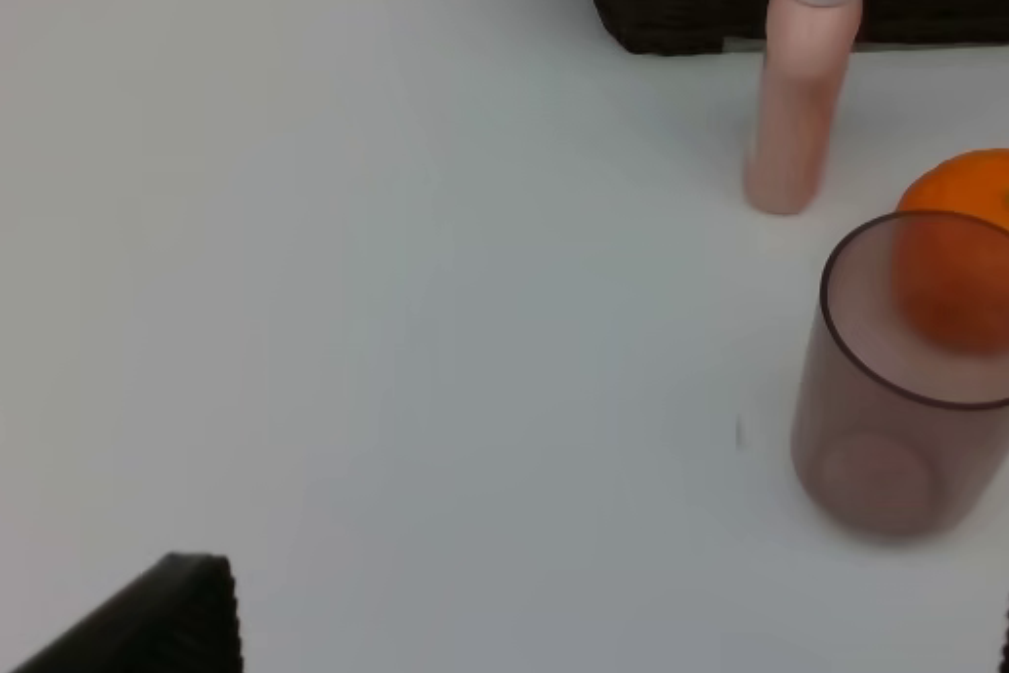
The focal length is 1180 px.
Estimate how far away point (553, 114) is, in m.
0.52
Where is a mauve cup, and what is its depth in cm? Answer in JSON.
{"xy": [906, 424], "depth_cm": 32.8}
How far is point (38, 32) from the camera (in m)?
0.55
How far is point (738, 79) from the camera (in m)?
0.53
